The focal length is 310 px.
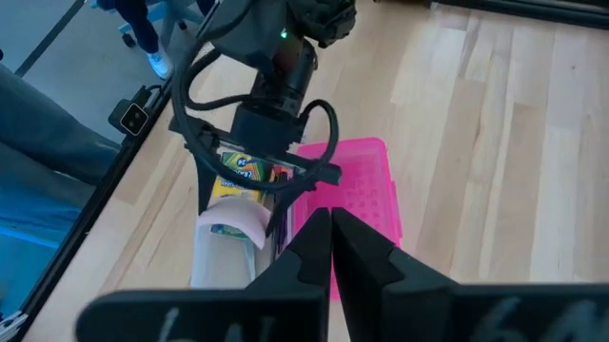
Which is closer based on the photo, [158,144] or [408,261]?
[408,261]

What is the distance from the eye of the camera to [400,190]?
45.5 centimetres

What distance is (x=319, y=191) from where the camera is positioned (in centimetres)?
46.1

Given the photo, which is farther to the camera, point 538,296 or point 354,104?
point 354,104

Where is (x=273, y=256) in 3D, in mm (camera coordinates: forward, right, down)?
(425, -41, 119)

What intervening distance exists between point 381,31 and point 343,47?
77 millimetres

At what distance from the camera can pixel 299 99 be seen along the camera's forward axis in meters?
0.312

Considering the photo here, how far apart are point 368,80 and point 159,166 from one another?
38.4 cm

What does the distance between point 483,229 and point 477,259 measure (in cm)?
4.4

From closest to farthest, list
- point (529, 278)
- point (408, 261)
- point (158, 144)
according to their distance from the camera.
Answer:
point (408, 261), point (529, 278), point (158, 144)

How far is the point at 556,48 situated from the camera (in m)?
0.522

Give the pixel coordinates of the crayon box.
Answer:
(243, 171)

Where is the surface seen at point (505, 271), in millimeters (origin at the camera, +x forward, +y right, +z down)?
(399, 265, 132)

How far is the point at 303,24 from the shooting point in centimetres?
28.6

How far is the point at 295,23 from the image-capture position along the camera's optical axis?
274 mm

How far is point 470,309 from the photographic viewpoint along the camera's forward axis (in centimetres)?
3.5

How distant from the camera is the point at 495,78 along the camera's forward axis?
1.677 feet

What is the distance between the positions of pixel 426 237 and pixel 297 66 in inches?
11.48
